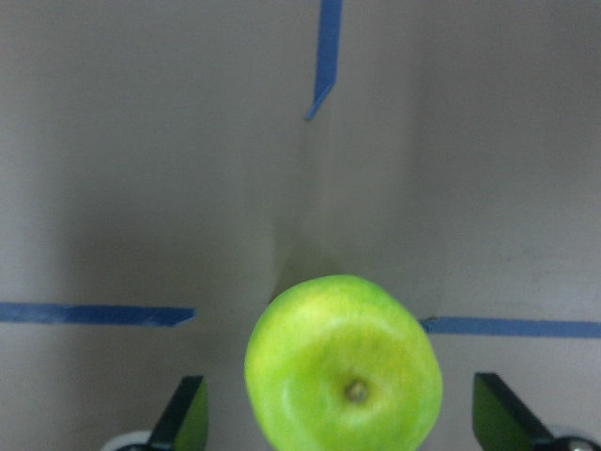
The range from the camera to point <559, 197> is 23 cm.
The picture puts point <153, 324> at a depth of 21 cm.
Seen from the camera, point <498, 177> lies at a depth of 22 cm.
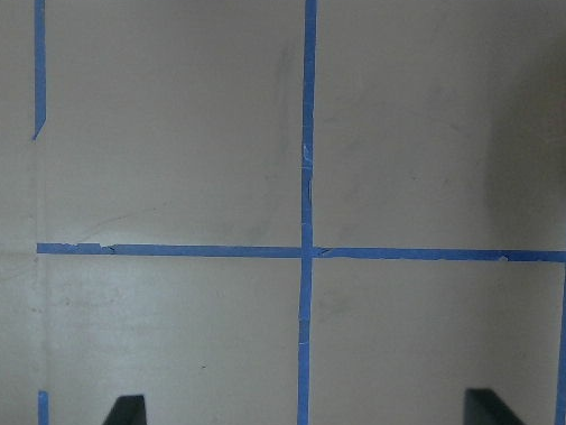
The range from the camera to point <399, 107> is 46 cm.
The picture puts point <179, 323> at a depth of 48 cm.
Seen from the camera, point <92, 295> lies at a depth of 48 cm.
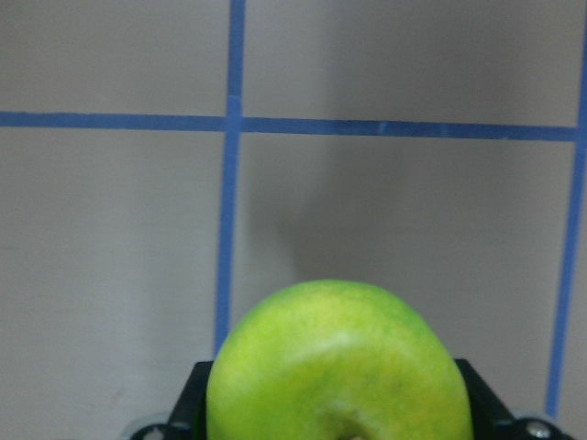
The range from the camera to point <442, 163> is 28 cm.
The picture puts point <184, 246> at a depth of 28 cm.
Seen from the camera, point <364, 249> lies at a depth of 28 cm.
